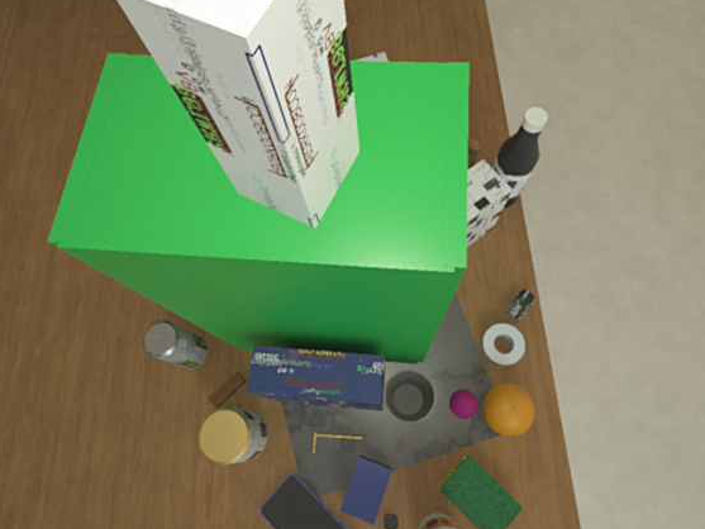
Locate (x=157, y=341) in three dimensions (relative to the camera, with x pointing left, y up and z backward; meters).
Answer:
(0.276, -0.108, -0.709)

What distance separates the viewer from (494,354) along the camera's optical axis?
2.564 ft

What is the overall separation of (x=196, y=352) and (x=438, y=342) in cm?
38.5

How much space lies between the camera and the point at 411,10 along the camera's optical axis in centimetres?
104.0

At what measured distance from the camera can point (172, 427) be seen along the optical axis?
801mm

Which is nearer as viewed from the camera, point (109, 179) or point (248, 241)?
point (248, 241)

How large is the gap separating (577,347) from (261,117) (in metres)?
1.468

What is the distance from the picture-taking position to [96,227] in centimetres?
37.6

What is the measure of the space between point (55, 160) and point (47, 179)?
0.043 metres

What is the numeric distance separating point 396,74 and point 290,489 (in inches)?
24.28

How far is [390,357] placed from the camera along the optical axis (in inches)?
29.92

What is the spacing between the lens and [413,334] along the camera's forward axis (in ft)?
1.878

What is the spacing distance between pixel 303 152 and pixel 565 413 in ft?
4.585

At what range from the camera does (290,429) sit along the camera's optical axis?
78.5 centimetres

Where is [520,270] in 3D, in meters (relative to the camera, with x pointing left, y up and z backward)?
(-0.287, -0.009, -0.842)

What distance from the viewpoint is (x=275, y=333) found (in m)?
0.648

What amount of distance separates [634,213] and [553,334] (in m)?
0.502

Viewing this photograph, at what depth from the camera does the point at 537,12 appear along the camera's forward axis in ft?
6.211

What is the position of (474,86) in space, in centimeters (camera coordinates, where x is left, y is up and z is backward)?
(-24.0, 35.1, -96.7)
